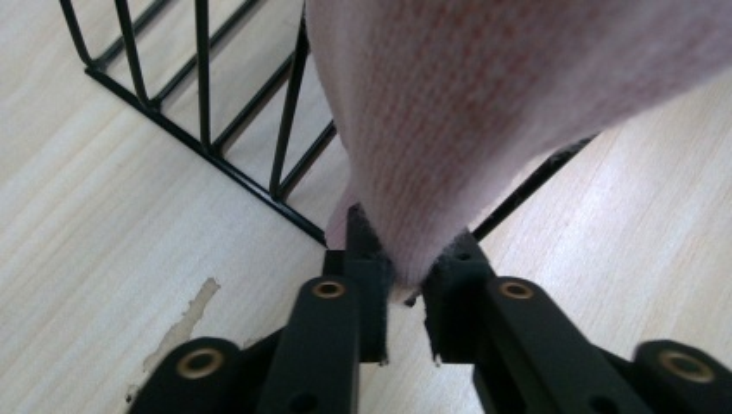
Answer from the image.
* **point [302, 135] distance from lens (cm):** 16
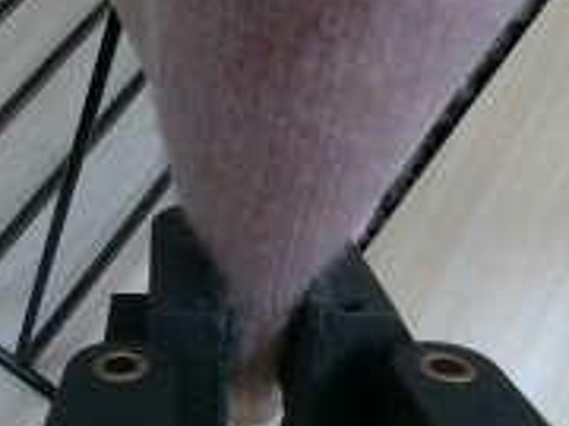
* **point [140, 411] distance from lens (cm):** 6
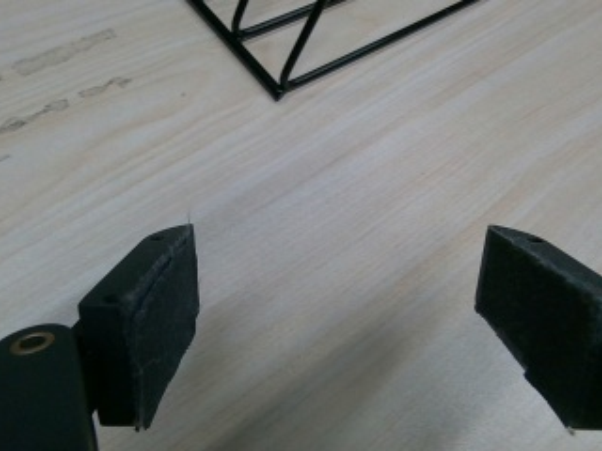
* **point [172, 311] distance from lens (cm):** 8
